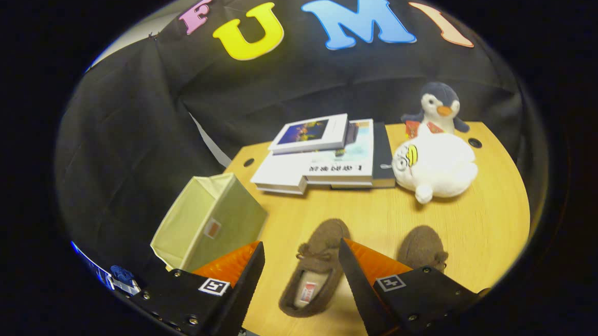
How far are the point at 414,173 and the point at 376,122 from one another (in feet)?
1.33

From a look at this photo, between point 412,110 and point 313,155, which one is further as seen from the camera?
point 412,110

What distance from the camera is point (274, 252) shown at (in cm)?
33.4

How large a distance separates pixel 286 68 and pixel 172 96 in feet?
2.71

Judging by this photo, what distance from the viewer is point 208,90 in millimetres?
738

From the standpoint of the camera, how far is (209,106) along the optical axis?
2.701ft

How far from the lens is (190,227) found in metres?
0.38

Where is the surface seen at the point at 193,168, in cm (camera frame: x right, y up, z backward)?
(-69.9, 0.9, -96.4)

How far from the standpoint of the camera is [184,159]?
910 millimetres

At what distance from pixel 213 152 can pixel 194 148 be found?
182 mm

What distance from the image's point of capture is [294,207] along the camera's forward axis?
0.43 meters

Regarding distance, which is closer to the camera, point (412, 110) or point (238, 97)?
point (412, 110)

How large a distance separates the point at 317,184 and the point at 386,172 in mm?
189

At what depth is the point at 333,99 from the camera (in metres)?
0.60

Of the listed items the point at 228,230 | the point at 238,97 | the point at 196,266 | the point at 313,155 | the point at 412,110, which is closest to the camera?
the point at 196,266

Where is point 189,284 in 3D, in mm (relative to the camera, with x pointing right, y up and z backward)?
(-57, -67, -51)

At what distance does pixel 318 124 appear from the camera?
526mm

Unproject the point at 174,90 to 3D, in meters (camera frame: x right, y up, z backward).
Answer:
(-0.835, 0.610, -0.782)

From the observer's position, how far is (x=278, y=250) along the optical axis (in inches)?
13.24

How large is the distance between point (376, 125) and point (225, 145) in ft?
2.97

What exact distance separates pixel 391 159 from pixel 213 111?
3.054 ft

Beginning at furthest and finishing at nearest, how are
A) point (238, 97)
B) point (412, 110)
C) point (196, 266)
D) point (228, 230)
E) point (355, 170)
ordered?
1. point (238, 97)
2. point (412, 110)
3. point (355, 170)
4. point (228, 230)
5. point (196, 266)

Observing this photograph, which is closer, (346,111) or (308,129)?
(308,129)
